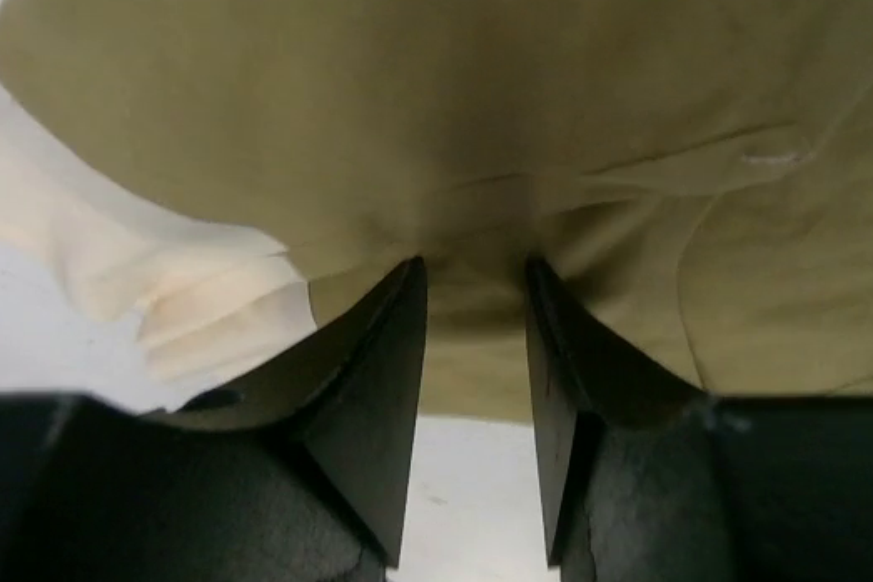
Q: Does the extended centerline of the gripper come within 1in of the tan cloth at (695, 45)? Answer yes or no.
A: No.
